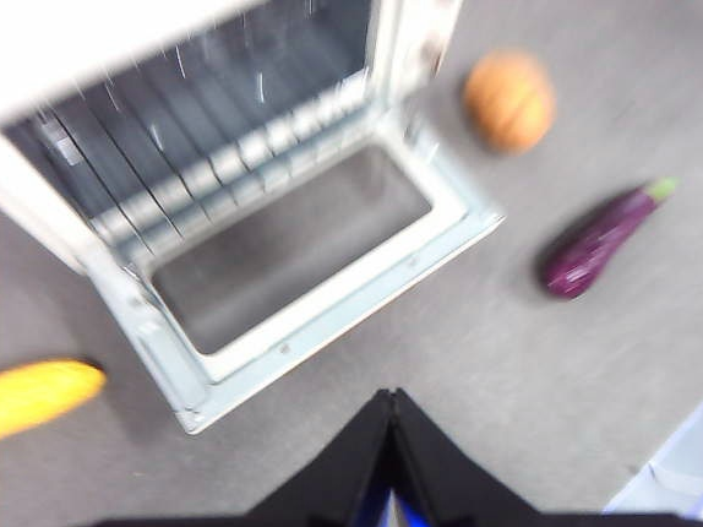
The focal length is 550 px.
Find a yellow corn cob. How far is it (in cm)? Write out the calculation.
Position in the image: (38, 395)
Edge pixels: (29, 364), (51, 420)
Apparent span = √((51 - 29)² + (420 - 364)²) = 60 px
Real span ≈ 4.4 cm
Depth = focal length · real span / apparent span = 550 · 4.4 / 60 = 40.3 cm
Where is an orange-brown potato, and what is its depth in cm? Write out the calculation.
Position in the image: (510, 101)
Edge pixels: (487, 55), (532, 146)
Apparent span = √((532 - 487)² + (146 - 55)²) = 102 px
Real span ≈ 9.3 cm
Depth = focal length · real span / apparent span = 550 · 9.3 / 102 = 50.1 cm
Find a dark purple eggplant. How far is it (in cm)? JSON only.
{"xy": [601, 237], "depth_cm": 48.1}
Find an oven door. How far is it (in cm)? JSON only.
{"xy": [309, 262], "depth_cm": 48.4}
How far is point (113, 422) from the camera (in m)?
0.427
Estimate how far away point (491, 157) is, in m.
0.537
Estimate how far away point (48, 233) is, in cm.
37.6
